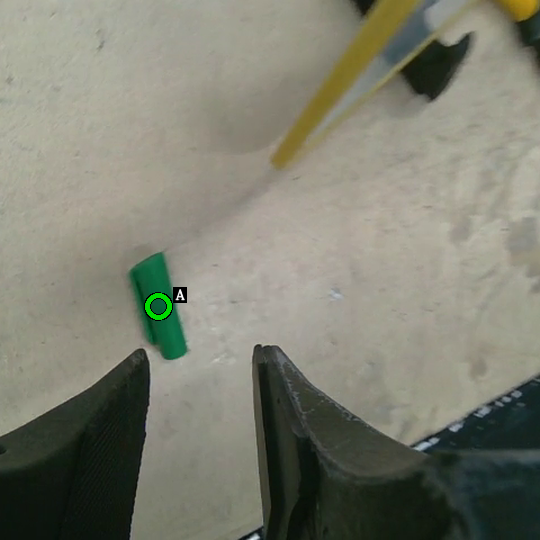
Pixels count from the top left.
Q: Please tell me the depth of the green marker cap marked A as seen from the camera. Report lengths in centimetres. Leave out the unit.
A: 18.8
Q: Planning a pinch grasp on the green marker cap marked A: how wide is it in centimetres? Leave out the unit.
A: 1.4
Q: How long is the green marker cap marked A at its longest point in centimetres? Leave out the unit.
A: 4.2
